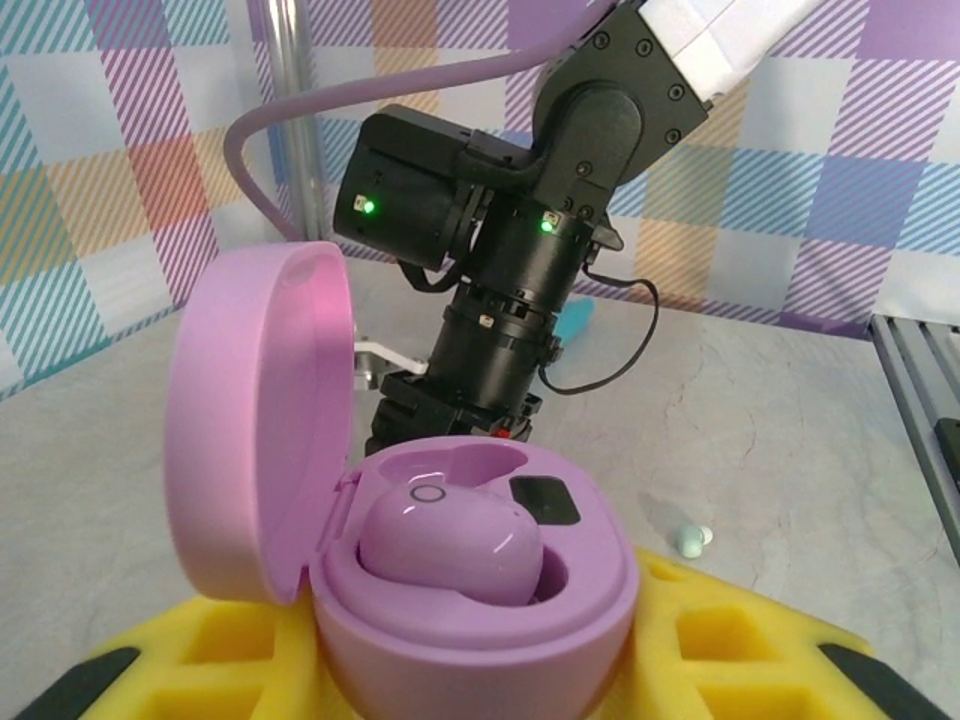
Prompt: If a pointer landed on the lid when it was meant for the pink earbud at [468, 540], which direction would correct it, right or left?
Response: right

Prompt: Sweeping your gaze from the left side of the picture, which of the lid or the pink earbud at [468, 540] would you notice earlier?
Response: the lid

